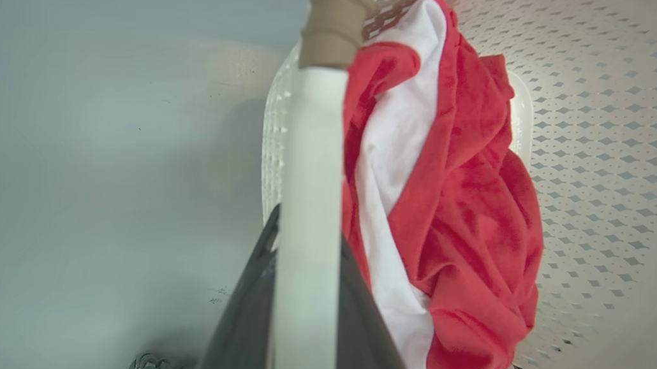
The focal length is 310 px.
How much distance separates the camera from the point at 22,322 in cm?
29.5

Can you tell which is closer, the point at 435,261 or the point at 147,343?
the point at 435,261

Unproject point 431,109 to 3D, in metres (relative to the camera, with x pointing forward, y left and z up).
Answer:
(0.139, -0.044, 0.032)

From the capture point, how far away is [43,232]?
0.974 ft

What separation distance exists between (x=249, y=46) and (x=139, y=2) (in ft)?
0.403

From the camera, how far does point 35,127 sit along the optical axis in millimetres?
291

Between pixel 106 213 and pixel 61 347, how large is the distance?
0.171 m

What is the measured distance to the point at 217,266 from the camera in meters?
0.391

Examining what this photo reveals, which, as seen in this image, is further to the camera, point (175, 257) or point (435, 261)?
point (175, 257)

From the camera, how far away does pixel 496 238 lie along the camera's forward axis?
15.6 centimetres

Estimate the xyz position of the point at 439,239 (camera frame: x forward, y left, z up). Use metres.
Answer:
(0.143, -0.050, -0.025)

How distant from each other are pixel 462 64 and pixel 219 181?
290 millimetres

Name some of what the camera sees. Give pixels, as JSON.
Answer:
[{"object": "white handle", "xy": [311, 148]}]

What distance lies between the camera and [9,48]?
27.3 cm

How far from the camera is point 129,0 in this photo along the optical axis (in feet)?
1.033

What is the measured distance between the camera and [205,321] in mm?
396

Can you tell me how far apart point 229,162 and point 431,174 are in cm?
28.2

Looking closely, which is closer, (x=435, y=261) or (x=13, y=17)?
(x=435, y=261)
